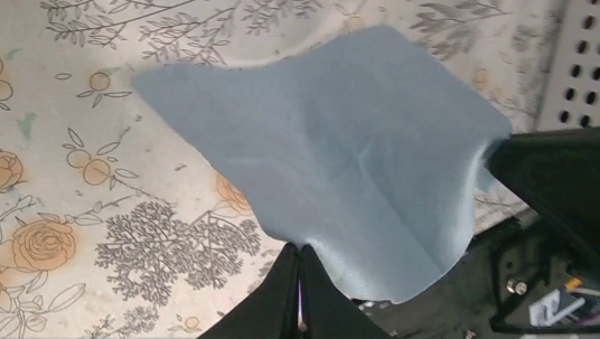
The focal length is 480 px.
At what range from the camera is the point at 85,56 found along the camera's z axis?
0.212 metres

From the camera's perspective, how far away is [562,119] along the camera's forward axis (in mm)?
322

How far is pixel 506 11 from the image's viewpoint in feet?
0.988

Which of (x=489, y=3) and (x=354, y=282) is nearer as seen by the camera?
(x=354, y=282)

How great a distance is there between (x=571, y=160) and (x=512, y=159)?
0.058ft

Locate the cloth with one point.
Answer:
[335, 177]

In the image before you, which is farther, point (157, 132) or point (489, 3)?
point (489, 3)

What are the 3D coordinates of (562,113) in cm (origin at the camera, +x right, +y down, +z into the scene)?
(17.6, -3.7, 32.1)

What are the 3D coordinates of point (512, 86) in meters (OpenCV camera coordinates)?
(0.142, -0.055, 0.321)

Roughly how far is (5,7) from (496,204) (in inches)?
12.44

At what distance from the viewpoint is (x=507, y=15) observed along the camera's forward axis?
0.302m

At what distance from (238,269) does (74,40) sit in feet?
0.469

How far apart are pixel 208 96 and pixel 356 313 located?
16.7 cm

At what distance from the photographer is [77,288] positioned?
0.238 m

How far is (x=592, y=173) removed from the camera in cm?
14.6

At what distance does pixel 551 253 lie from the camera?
375 millimetres

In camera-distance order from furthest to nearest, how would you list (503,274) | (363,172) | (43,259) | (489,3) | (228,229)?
1. (503,274)
2. (489,3)
3. (228,229)
4. (43,259)
5. (363,172)

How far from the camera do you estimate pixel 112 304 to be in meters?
0.248
